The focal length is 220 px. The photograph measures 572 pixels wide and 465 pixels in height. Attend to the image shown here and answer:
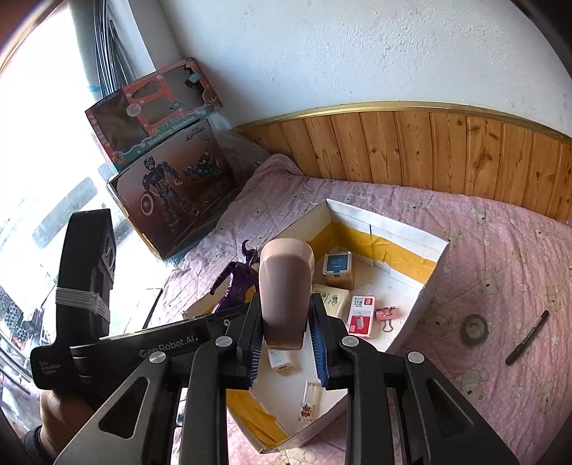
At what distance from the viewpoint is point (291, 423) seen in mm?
222

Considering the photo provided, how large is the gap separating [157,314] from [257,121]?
68.9cm

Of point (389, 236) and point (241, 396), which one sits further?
point (389, 236)

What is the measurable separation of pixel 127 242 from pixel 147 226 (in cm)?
51.6

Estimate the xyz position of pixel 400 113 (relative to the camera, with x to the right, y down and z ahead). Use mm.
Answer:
(269, -303, 399)

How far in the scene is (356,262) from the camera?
0.401m

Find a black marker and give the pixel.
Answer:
(527, 336)

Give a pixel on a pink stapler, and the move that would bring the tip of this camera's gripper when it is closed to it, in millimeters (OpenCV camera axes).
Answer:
[284, 293], offset (-2, -15, -36)

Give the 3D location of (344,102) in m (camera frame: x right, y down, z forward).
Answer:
(0.152, -0.364, 0.476)

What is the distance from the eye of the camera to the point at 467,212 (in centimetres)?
37.2

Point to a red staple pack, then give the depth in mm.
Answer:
(361, 311), 306 mm

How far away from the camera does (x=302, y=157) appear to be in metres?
0.692

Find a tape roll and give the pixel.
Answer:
(473, 328)

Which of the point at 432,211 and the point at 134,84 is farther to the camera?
the point at 134,84

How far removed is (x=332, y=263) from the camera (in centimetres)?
35.4

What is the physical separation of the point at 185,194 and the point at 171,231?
14.0cm

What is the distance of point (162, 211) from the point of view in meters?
0.645

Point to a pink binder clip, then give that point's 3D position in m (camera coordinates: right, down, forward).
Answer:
[387, 316], at (0.153, 0.111, 0.294)

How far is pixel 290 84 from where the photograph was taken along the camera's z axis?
0.518 m

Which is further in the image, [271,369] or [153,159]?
[153,159]

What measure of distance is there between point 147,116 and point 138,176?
0.223m

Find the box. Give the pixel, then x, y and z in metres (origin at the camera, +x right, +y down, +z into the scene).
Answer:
[429, 282], at (0.151, 0.042, 0.195)

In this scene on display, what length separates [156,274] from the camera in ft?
2.009
